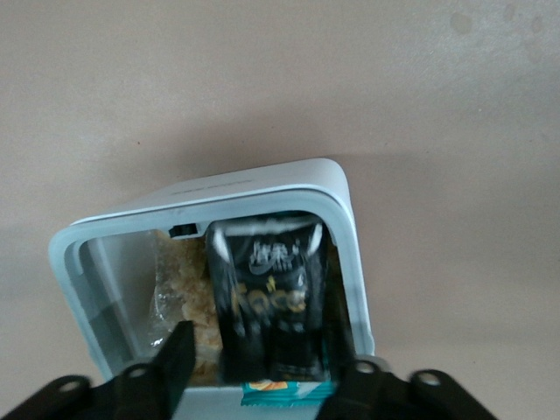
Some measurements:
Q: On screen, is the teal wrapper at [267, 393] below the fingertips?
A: yes
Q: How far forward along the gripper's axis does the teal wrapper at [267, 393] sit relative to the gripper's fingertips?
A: 12 mm
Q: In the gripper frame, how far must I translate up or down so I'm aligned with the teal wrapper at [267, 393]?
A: down by 40 mm
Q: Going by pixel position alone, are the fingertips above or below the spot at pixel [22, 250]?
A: below
